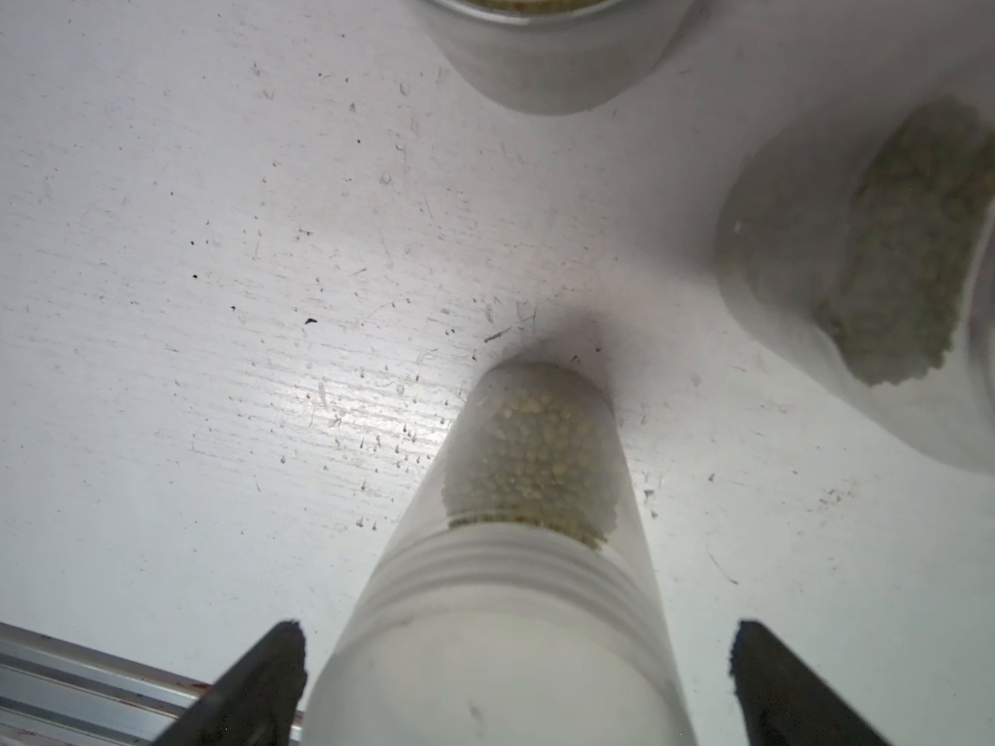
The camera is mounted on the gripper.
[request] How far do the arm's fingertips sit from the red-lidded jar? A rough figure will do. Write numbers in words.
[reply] four inches
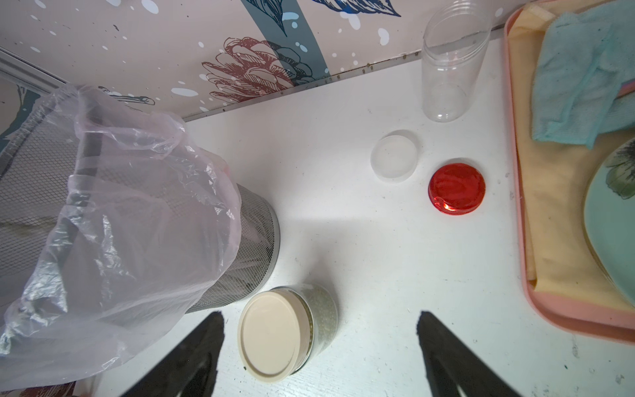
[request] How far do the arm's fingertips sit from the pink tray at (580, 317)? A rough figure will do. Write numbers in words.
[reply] twelve inches
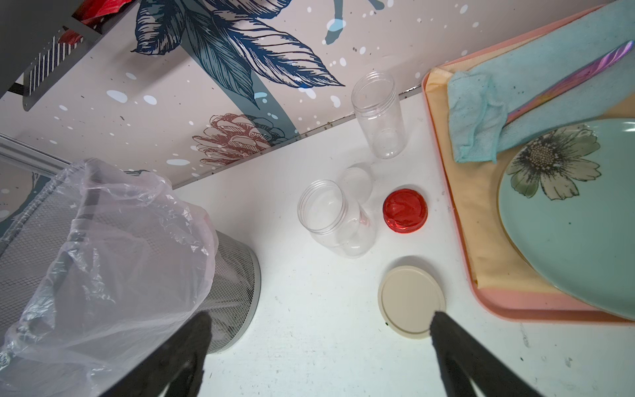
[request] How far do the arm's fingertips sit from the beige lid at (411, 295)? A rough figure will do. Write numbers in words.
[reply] nine inches
